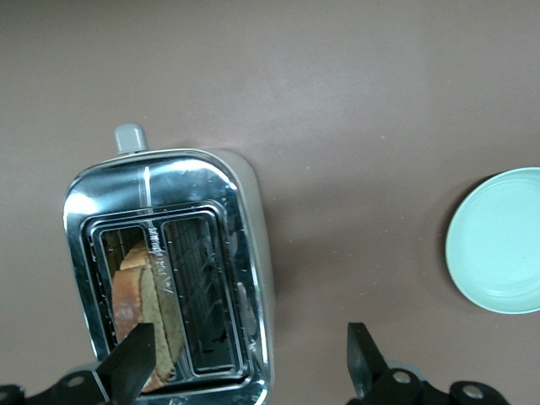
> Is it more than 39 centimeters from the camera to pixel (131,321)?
No.
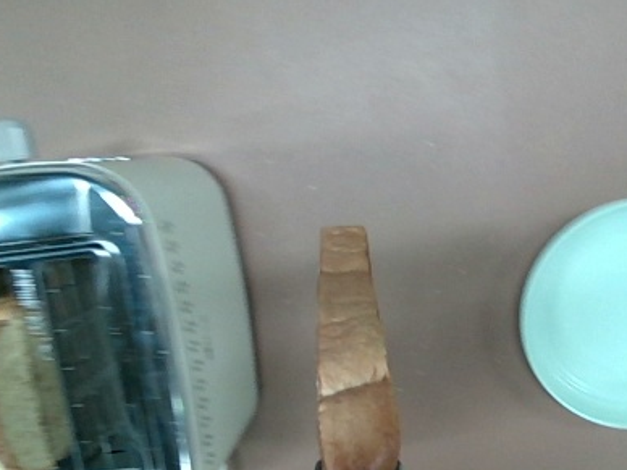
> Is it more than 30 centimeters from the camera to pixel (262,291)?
Yes.
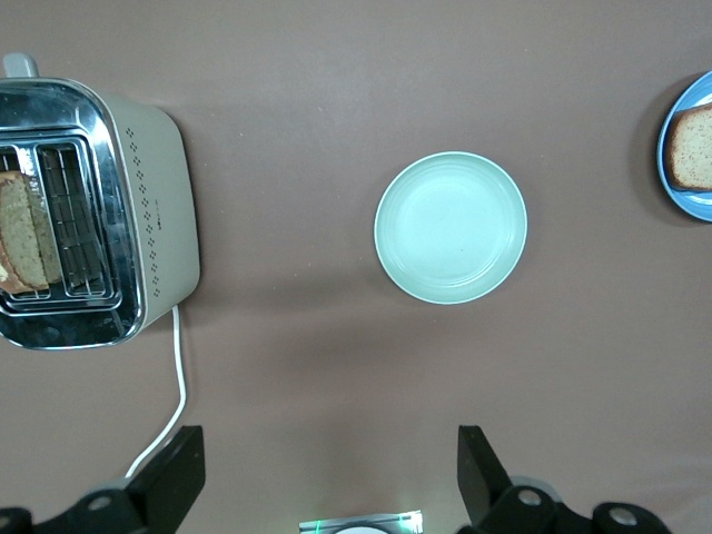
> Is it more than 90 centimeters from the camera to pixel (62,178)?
No.
